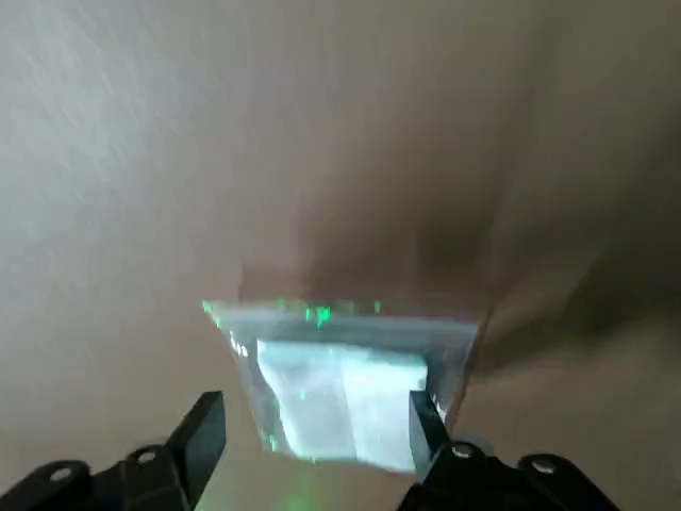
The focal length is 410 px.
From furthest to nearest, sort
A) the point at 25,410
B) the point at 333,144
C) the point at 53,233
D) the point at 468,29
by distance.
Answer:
the point at 25,410 → the point at 53,233 → the point at 333,144 → the point at 468,29

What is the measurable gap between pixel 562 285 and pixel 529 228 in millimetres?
25

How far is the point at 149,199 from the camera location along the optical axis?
0.12m

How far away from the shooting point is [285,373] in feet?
0.54

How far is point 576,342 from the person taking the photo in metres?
0.14

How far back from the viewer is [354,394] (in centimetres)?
16.9

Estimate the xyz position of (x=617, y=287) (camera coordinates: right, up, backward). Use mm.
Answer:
(82, -9, -122)

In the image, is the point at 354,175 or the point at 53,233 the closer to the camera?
the point at 354,175

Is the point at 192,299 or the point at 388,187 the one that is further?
the point at 192,299

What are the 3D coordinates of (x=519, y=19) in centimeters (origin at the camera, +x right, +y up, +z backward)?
(3.5, 4.7, -8.1)

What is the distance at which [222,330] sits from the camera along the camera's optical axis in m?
0.16

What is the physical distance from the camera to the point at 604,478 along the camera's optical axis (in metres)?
0.20

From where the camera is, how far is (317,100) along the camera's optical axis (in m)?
0.10

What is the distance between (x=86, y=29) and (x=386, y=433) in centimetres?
18.0

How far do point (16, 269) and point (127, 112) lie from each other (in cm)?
9.2

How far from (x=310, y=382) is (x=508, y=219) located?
101 mm

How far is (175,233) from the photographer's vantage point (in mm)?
131

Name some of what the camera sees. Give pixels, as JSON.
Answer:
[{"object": "clear packet", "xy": [347, 398]}]
